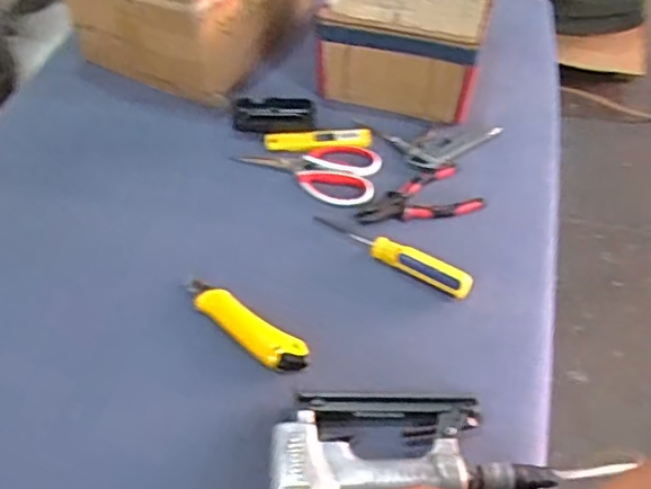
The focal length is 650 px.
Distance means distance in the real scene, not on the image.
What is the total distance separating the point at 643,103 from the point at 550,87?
133.3 cm

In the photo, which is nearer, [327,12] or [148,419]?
[148,419]

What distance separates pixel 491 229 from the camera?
767mm

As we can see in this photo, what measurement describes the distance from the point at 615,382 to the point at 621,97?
40.06 inches

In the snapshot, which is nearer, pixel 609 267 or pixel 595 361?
pixel 595 361

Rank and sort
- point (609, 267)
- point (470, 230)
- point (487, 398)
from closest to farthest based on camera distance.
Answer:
point (487, 398)
point (470, 230)
point (609, 267)

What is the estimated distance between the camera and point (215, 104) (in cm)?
89.7

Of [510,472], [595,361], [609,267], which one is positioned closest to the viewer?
[510,472]

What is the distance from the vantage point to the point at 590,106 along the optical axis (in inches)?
80.30

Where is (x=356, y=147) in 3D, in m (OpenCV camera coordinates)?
(0.041, -0.128, 0.852)

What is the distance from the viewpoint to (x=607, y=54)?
7.062 feet

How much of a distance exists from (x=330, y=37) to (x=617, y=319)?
1.104m

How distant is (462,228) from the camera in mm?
771

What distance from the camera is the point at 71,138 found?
838 millimetres

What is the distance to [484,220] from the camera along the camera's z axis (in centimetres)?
77.8

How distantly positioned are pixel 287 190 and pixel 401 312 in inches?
8.61

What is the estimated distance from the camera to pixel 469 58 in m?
0.809

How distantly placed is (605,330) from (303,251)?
107.4cm

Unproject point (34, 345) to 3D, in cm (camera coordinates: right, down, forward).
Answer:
(-30.7, 10.6, 68.4)

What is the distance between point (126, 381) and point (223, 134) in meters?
0.355

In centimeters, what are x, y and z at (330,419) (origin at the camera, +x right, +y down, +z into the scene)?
(0.5, 16.4, 60.5)

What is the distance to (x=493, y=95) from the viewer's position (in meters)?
0.910

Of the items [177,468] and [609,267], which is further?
[609,267]
